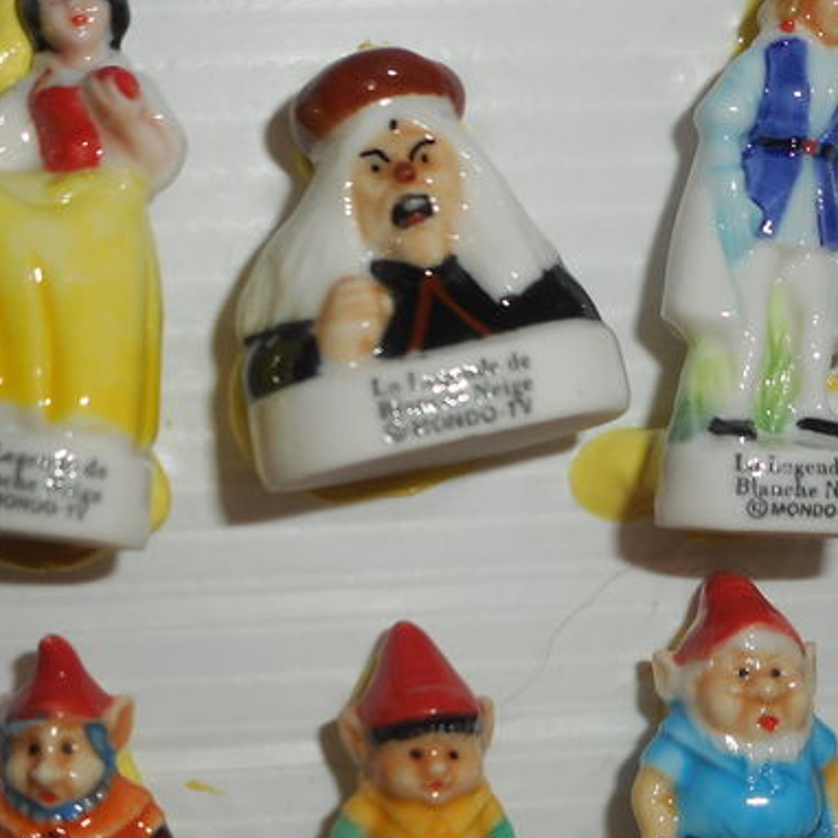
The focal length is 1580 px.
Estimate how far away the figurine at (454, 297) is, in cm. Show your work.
Opposite edges: (396, 48), (396, 476)
Actual size ≈ 3.1 cm
Size in the image = 476 − 48 = 428 px
Depth = focal length × actual size ÷ size in the image = 1580 × 3.1 ÷ 428 = 11.4 cm
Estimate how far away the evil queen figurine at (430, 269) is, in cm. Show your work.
Opposite edges: (402, 48), (402, 474)
Actual size ≈ 3.1 cm
Size in the image = 474 − 48 = 426 px
Depth = focal length × actual size ÷ size in the image = 1580 × 3.1 ÷ 426 = 11.5 cm
